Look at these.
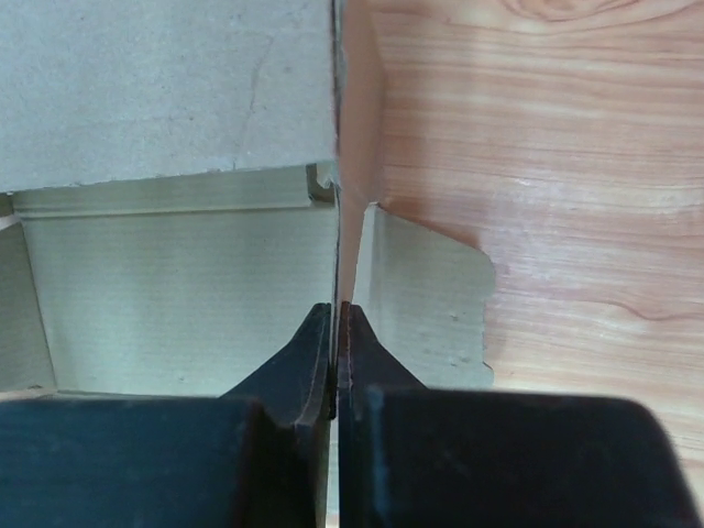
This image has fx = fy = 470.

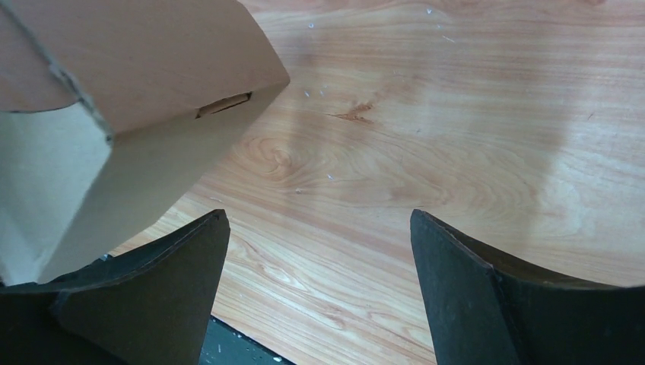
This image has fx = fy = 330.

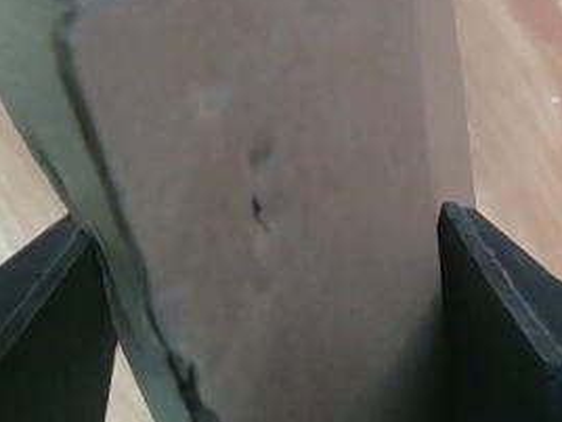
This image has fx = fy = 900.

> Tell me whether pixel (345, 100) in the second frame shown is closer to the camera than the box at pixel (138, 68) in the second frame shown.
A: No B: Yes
A
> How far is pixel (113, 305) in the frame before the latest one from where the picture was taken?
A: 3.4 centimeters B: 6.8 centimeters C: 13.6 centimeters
B
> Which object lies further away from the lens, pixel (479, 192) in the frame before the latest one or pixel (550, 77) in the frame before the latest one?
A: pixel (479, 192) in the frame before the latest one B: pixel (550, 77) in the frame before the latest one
A
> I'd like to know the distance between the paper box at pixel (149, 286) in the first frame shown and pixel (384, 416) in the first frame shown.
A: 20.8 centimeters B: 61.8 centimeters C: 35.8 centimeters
A
